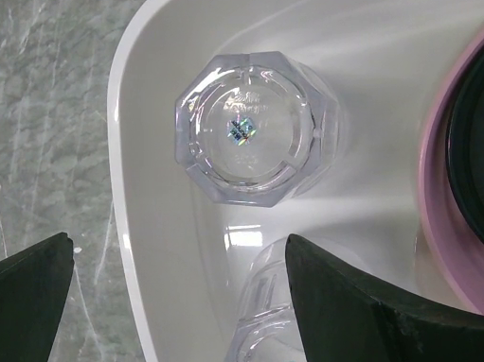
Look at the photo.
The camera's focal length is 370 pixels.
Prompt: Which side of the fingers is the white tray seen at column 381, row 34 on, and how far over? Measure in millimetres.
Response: Right: 109 millimetres

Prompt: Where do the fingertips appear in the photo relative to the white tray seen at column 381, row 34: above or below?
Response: Below

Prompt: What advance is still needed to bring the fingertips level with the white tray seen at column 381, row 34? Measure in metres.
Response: About 0.118 metres

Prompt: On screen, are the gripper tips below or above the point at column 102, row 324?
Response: Above

